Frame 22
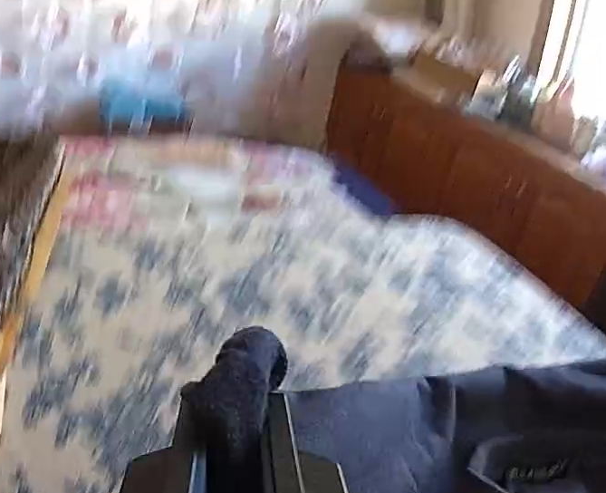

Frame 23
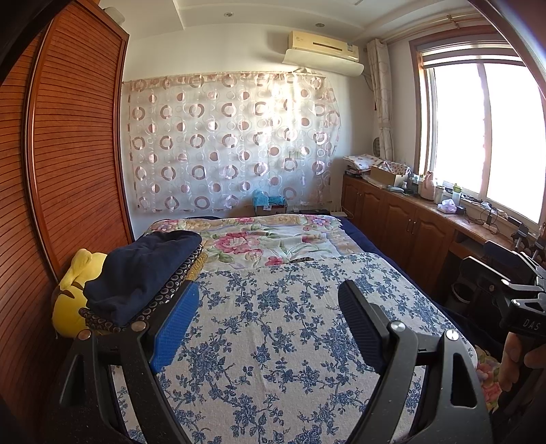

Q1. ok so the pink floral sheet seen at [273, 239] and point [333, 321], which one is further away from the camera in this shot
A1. The farther one is the pink floral sheet seen at [273, 239].

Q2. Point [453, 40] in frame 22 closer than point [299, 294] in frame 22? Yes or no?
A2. no

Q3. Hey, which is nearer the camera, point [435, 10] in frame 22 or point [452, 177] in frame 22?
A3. Point [452, 177] in frame 22 is closer to the camera.

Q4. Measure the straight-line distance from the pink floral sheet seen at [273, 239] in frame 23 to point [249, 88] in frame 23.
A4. approx 1.53 metres

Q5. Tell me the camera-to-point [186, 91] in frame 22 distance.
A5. Point [186, 91] in frame 22 sits about 2.15 metres away.

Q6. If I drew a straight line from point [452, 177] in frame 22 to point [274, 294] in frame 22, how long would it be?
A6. Roughly 1.60 metres.

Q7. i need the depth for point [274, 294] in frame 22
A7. It's about 0.47 metres away.

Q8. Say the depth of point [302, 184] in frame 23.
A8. Depth: 2.16 metres.

